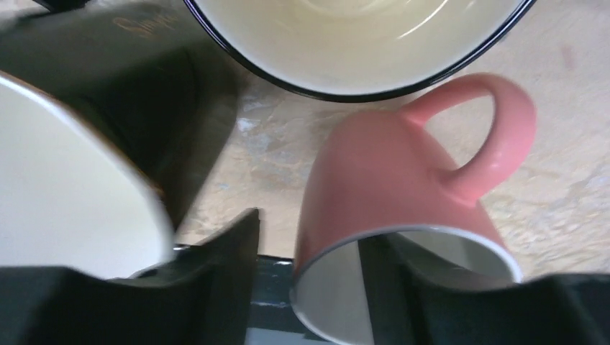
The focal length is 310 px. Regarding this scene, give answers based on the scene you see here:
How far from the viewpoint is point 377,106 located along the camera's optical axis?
0.176 m

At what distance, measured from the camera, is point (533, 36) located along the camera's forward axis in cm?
15.0

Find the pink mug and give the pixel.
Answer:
(389,180)

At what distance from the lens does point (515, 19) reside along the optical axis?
0.071 metres

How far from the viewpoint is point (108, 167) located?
7.0 cm

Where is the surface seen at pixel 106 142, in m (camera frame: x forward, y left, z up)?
(0.067, 0.044, 0.007)

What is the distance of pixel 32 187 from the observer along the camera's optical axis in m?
0.079

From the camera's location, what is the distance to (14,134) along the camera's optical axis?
0.068 m

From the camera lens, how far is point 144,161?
0.075 meters

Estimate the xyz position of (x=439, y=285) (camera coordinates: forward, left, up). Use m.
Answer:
(0.060, -0.025, -0.021)

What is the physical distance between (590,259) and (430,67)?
0.885ft

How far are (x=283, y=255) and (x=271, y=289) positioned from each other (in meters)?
0.044

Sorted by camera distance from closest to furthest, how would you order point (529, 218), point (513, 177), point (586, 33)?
point (586, 33) < point (513, 177) < point (529, 218)

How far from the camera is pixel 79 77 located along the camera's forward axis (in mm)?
70

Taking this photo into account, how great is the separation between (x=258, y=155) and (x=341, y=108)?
62 mm

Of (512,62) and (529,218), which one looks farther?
(529,218)

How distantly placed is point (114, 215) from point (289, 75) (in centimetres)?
5.9

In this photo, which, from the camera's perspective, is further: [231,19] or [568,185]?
[568,185]
